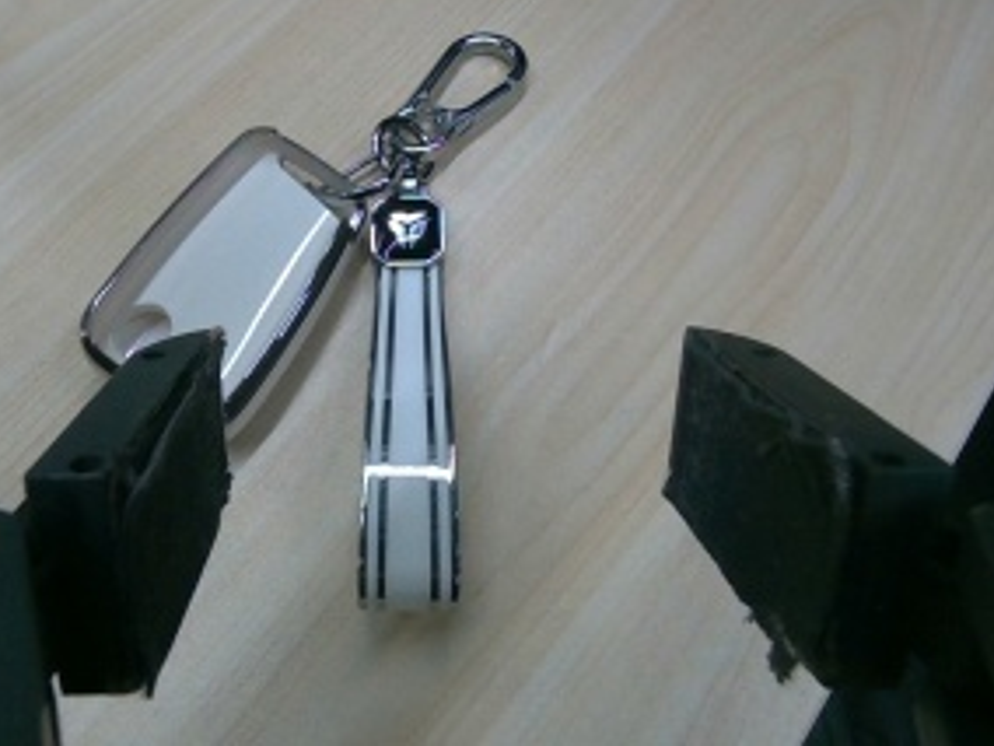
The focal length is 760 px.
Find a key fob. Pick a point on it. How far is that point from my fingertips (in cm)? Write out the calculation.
Where the fingertips would meet: pixel (457, 376), depth ≈ 11.4 cm
Key fob: pixel (229, 267), depth ≈ 16.0 cm
Ahead = object depth - fingertip depth = 16.0 - 11.4 = 4.6 cm
Right of the fingertips ≈ -4.4 cm
Down from the fingertips ≈ -2.0 cm
Total distance = √(ahead² + right² + down²) = √(4.6² + (-4.4)² + (-2.0)²) = 6.7 cm
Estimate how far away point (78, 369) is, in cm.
16.6
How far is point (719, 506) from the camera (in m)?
0.091
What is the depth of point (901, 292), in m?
0.170
